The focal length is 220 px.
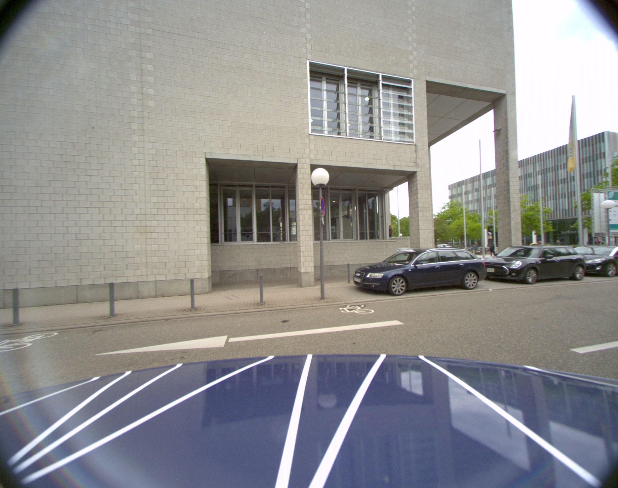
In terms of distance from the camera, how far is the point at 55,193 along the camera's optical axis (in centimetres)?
650

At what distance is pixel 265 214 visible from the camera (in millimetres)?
18653

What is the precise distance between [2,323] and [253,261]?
23.3ft

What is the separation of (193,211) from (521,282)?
40.1 feet

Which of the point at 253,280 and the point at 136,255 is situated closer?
the point at 136,255

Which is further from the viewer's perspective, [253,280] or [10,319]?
[253,280]

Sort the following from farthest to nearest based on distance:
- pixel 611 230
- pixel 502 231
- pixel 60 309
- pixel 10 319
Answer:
pixel 611 230
pixel 502 231
pixel 60 309
pixel 10 319

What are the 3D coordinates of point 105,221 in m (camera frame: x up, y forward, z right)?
(0.80, 6.80, -6.41)

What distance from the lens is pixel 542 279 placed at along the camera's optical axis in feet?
27.3

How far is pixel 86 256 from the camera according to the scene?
669 centimetres

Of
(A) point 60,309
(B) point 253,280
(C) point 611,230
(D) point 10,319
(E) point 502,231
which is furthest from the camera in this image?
(C) point 611,230

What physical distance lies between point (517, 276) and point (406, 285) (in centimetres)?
485

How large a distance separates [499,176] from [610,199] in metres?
13.1

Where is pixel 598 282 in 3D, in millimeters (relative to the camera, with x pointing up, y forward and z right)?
(-1511, 9051, 12017)

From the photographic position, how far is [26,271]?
250 inches

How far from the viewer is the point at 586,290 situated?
25.5ft

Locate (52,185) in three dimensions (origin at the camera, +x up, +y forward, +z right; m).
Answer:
(1.82, 6.47, -7.69)

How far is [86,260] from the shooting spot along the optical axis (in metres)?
6.68

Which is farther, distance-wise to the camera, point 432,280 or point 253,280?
point 253,280

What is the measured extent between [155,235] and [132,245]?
74cm

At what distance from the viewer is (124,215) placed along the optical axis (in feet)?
22.7

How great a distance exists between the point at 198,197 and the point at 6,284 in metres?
5.72

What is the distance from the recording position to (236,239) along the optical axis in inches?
417
